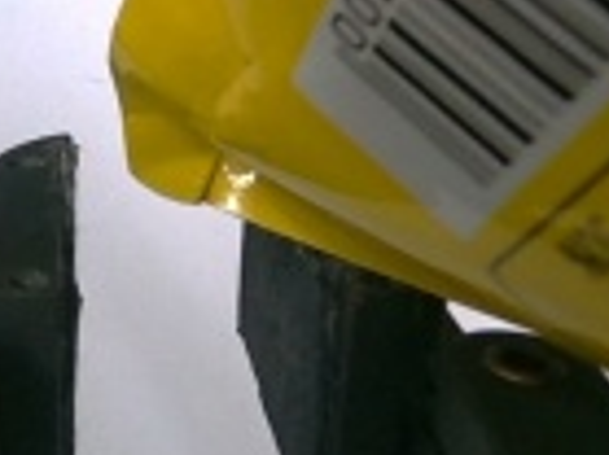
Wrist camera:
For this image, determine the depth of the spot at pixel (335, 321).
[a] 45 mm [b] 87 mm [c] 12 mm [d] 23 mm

[b] 87 mm

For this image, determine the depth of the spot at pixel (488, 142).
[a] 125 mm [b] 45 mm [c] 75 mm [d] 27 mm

[c] 75 mm

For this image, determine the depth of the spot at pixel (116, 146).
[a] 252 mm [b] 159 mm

[a] 252 mm

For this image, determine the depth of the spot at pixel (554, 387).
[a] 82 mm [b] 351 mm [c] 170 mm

[a] 82 mm

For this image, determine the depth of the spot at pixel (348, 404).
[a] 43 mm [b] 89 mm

[b] 89 mm

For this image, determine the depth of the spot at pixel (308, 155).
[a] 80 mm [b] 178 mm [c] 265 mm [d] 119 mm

[a] 80 mm

